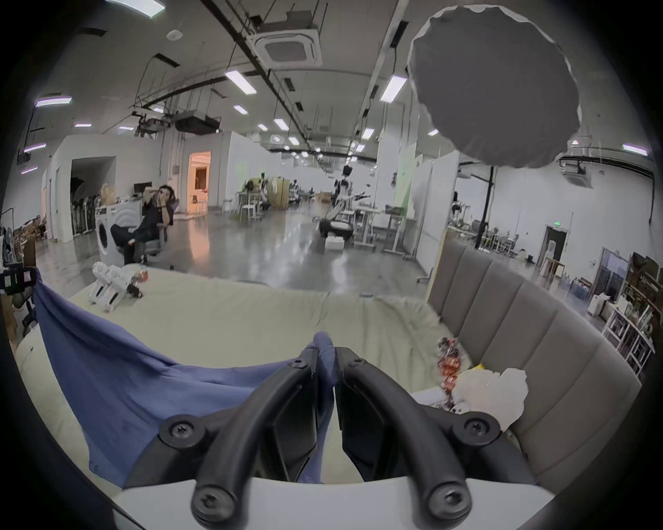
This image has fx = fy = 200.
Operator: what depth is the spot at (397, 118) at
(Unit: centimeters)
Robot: 454.2cm
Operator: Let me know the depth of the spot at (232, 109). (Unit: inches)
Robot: 189.8in
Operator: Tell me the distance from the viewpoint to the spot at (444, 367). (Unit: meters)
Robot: 0.521m
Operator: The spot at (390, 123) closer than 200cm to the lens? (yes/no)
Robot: no
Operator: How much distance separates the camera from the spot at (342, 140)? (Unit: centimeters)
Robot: 651.9cm
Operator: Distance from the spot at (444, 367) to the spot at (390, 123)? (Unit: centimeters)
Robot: 625.8cm
